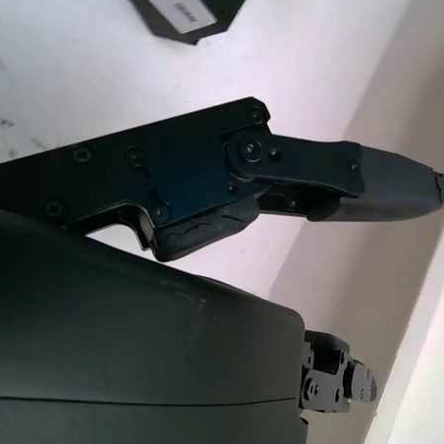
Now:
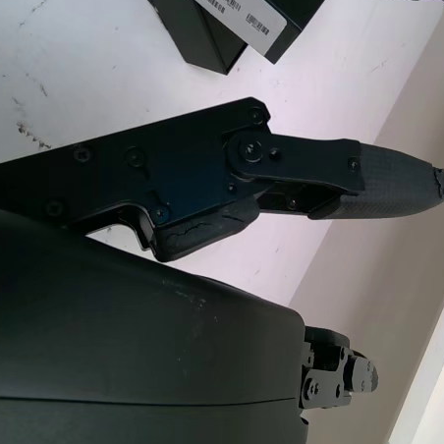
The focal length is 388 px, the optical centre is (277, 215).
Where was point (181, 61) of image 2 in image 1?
[145, 33]
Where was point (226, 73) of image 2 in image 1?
[194, 44]
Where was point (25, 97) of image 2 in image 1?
out of view
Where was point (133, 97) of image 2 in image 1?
[97, 72]
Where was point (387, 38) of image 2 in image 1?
[359, 11]
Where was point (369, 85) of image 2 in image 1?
[343, 60]
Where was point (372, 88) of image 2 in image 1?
[347, 63]
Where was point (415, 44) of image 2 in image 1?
[388, 18]
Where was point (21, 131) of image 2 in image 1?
out of view
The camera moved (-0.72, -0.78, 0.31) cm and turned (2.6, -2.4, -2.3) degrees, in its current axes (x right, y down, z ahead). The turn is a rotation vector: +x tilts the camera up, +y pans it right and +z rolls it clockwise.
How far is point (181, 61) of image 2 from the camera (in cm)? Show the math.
Match in image 1: (145, 33)
Lens distortion: small
With the camera's turn undone = (145, 33) rotated by (-2.6, 2.4, 2.3) degrees = (172, 52)
Shift in x = 172 - 181 = -9 px, too small to triangulate
Depth by eye ~ 27.1 cm
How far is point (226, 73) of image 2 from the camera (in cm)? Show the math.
Match in image 1: (194, 44)
Lens distortion: small
With the camera's turn undone = (194, 44) rotated by (-2.6, 2.4, 2.3) degrees = (219, 63)
Shift in y = 63 - 73 = -10 px
Pixels from centre = 63 - 215 = -152 px
Depth = (focal length * move down - pixels from centre * move ahead) / shift = (388 * (-0.78) - (-152) * 0.31) / (-10) = (-302.64 - (-47.12)) / (-10) = -255.52 / (-10) = 25.6 cm
